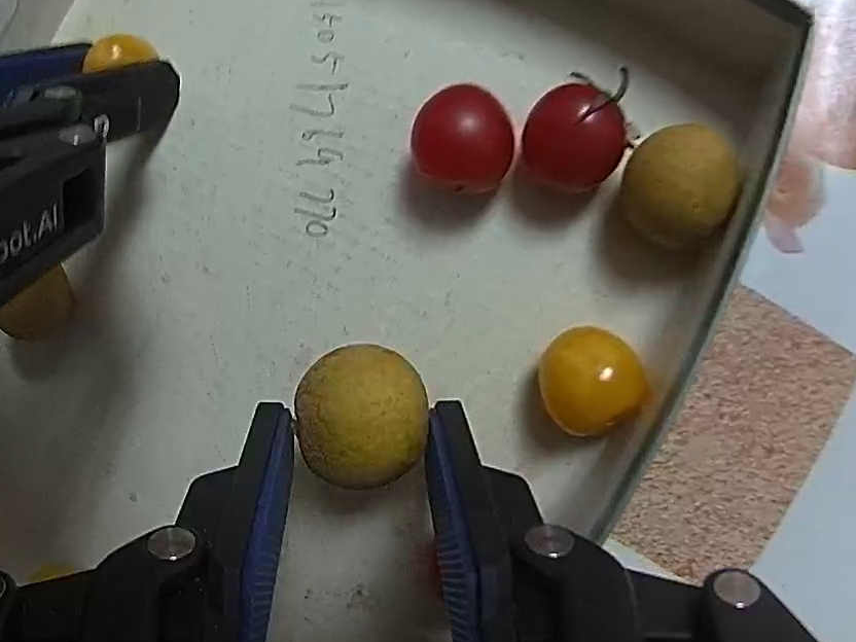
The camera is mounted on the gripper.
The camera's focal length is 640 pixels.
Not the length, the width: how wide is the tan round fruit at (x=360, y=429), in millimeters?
About 24 millimeters
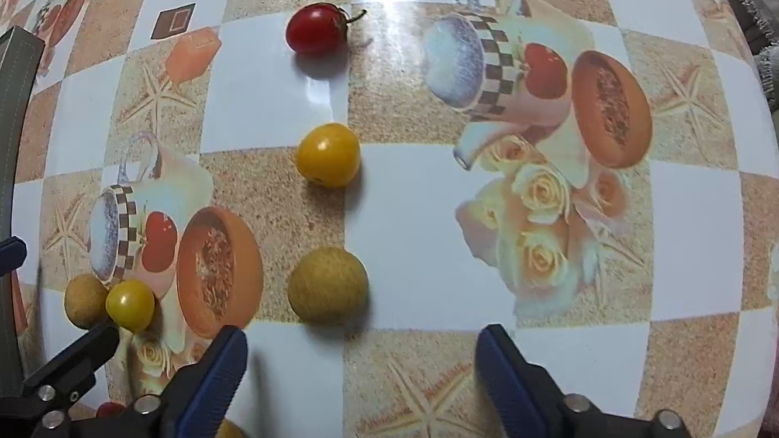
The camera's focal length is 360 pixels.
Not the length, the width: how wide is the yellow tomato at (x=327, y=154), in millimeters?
About 21 millimeters
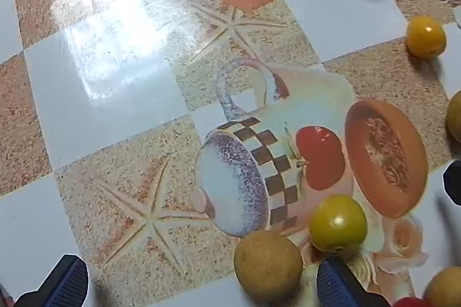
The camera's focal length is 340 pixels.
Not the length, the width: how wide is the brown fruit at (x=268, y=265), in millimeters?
About 23 millimeters
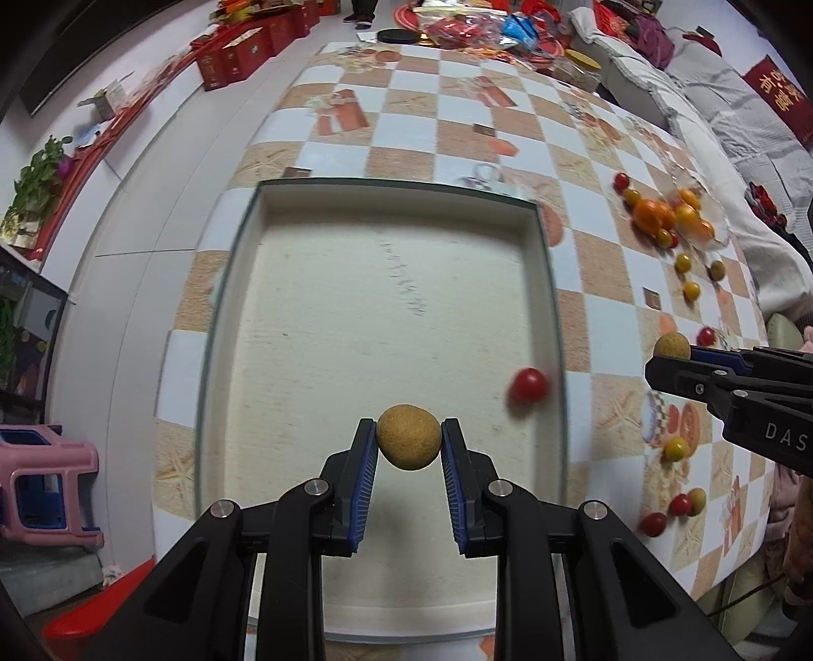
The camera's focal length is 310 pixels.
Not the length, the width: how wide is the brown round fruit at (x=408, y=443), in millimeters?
About 23 millimeters
